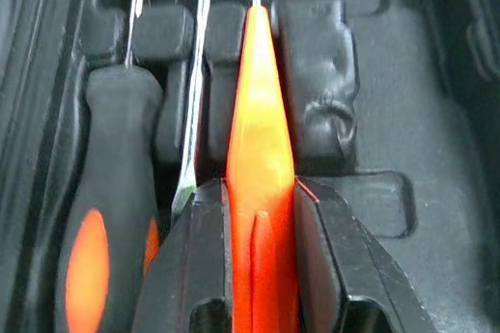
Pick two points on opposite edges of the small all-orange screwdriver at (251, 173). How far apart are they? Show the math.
True span ≈ 1.7 cm
Edges: (226, 174), (294, 173)
Apparent span = sqrt((294 - 226)^2 + (174 - 173)^2) = 68 px
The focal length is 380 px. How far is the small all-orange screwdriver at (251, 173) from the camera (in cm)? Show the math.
Depth = focal length * true span / apparent span = 380 * 1.7 / 68 = 9.5 cm
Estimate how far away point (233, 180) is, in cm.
9.2
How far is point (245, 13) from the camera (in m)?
0.114
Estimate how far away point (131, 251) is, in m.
0.094
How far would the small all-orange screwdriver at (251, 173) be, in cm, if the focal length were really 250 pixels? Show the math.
Depth = focal length * true span / apparent span = 250 * 1.7 / 68 = 6.2 cm
